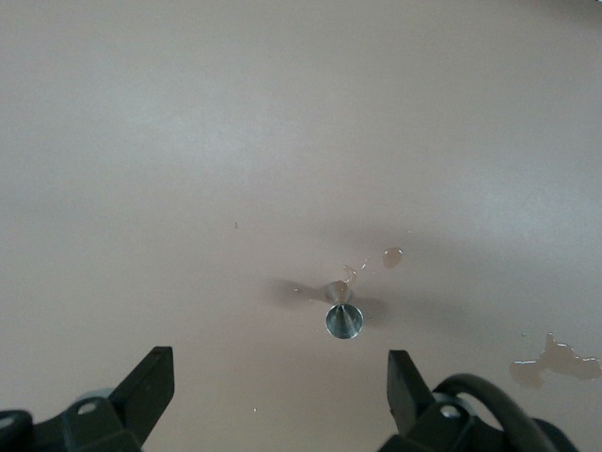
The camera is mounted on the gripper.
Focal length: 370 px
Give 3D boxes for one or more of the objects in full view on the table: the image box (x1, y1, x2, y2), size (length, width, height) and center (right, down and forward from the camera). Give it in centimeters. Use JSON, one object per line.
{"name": "silver metal jigger", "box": [325, 281, 363, 339], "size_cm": [4.4, 4.3, 11.7], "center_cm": [5.8, 11.7, 51.9]}

